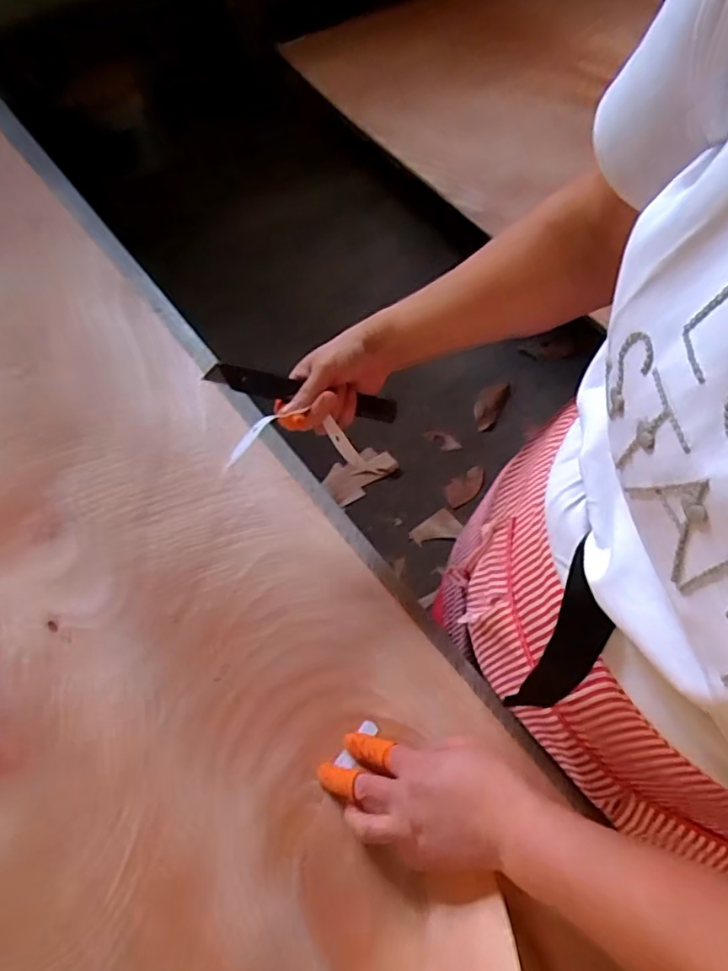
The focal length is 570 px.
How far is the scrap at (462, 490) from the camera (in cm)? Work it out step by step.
Edges: (445, 500), (485, 476)
Real size ≈ 11.8 cm
Apparent size = sqrt((485 - 445)^2 + (500 - 476)^2) = 47 px
Distance = focal length * real size / apparent size = 570 * 11.8 / 47 = 143.1 cm
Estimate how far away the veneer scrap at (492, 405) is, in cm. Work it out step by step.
Edges: (501, 383), (479, 432)
Real size ≈ 14.5 cm
Apparent size = sqrt((501 - 479)^2 + (432 - 383)^2) = 54 px
Distance = focal length * real size / apparent size = 570 * 14.5 / 54 = 153.1 cm
